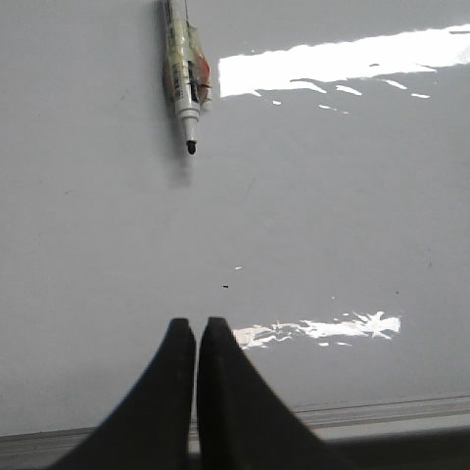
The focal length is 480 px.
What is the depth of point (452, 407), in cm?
25.9
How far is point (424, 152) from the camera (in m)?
0.301
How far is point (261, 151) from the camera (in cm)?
30.1
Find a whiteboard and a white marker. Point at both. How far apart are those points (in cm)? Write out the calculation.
Whiteboard: pixel (30, 245), depth: about 28.4 cm
White marker: pixel (182, 78), depth: about 28.8 cm
Difference across the image: about 13.3 cm
Depth difference = 28.8 - 28.4 = 0.4 cm
Total distance = sqrt(difference across the image^2 + depth difference^2) = sqrt(13.3^2 + 0.4^2) = 13.3 cm
